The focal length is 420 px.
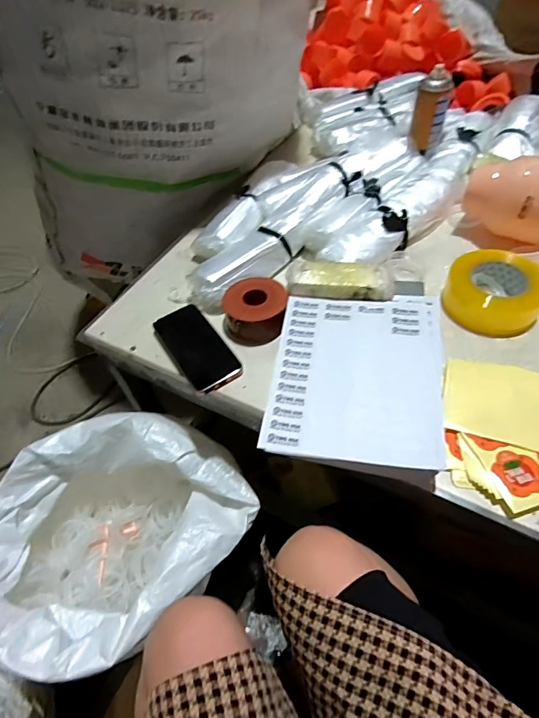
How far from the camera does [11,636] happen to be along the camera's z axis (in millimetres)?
538

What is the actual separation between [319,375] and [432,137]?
0.623m

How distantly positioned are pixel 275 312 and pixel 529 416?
35.3 centimetres

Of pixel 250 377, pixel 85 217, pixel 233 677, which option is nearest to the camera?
pixel 233 677

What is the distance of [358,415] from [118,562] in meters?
0.482

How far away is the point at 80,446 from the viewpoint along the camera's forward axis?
2.103ft

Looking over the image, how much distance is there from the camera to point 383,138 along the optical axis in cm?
83.2

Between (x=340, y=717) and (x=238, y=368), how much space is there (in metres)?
0.400

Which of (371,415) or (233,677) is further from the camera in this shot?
(371,415)

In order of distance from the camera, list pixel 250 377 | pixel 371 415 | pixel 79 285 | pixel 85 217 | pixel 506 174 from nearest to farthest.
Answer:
1. pixel 371 415
2. pixel 250 377
3. pixel 506 174
4. pixel 85 217
5. pixel 79 285

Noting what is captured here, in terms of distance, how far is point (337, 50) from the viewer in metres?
1.439

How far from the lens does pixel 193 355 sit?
0.616 m

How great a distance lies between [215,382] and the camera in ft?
1.953

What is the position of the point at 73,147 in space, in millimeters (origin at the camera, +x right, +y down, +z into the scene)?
(-380, -410, 809)

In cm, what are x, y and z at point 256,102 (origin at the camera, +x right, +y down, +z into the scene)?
(-2.6, -50.5, 82.1)

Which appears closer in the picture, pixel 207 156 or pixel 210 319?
pixel 210 319

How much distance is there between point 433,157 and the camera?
851 mm

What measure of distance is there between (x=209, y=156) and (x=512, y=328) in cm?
64.2

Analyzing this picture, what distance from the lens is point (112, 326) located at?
0.689 meters

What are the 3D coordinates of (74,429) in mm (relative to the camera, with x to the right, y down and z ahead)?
(-313, 113, 672)

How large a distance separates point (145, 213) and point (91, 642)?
77.9 cm

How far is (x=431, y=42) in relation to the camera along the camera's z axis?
1.542 m

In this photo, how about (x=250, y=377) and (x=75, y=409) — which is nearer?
(x=250, y=377)
